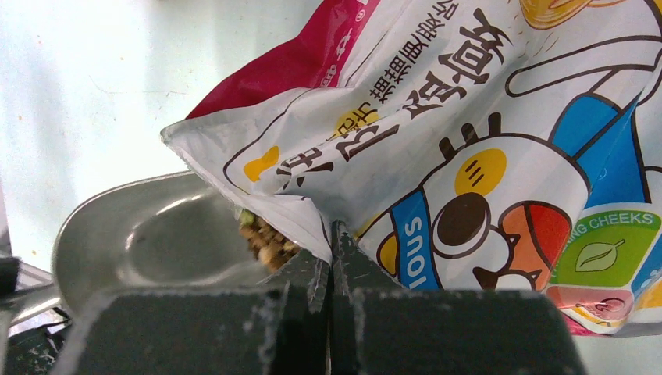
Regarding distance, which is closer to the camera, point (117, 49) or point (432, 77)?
point (432, 77)

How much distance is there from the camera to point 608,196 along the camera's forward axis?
0.183 m

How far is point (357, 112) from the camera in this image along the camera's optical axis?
8.00 inches

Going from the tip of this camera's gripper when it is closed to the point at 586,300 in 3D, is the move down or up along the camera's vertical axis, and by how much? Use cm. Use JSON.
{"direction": "down", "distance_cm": 4.6}

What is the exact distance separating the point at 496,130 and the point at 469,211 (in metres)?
0.051

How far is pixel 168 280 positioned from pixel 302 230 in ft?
0.398

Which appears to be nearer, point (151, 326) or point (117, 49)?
point (151, 326)

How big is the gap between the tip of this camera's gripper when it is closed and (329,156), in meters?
0.041

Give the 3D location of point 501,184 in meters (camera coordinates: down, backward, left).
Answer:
(-0.002, -0.183, -0.092)

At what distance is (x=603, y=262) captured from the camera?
186 mm

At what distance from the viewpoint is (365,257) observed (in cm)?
10.0

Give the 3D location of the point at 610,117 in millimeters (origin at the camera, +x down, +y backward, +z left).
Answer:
(-38, -176, -146)

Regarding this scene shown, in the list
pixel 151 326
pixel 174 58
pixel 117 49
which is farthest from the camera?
pixel 117 49

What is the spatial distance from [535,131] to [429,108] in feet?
0.193

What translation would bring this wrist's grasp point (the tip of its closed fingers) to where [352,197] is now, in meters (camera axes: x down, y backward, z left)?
(-0.013, -0.027, -0.010)

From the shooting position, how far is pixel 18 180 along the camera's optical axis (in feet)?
1.742

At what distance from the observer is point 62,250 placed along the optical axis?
17.9 cm

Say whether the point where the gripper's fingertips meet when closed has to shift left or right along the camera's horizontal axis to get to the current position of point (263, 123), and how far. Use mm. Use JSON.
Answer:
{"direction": "left", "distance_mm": 38}

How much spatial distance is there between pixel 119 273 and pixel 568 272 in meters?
0.262

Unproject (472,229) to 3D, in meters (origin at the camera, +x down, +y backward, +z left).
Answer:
(0.022, -0.182, -0.075)

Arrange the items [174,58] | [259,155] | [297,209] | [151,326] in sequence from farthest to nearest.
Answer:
[174,58] → [259,155] → [297,209] → [151,326]

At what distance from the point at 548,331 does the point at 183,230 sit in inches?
7.87

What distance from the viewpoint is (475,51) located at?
0.201 metres

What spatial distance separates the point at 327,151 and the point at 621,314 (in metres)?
0.187

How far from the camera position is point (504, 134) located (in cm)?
19.1

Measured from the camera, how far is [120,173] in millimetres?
444

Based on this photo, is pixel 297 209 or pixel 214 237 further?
pixel 214 237
